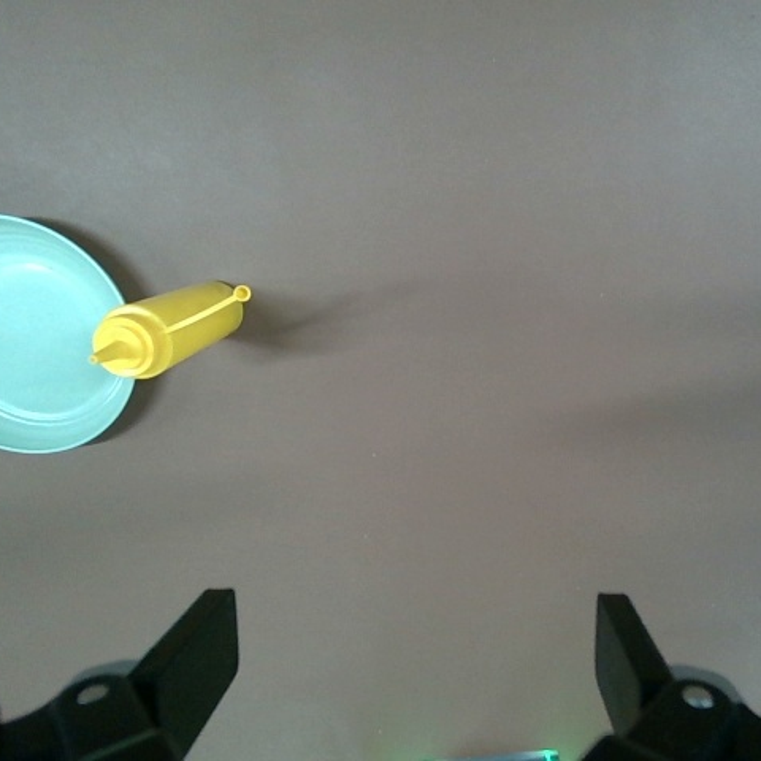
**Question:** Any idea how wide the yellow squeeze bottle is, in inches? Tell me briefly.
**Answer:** Just about 1.8 inches.

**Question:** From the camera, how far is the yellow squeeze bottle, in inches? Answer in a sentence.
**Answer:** The camera is 14.6 inches from the yellow squeeze bottle.

